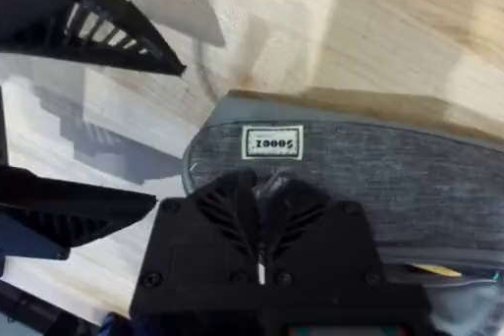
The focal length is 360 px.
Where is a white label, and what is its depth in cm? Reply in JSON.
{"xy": [269, 142], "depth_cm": 21.9}
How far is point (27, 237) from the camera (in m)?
0.21
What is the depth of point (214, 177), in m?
0.22
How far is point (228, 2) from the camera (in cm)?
22.1
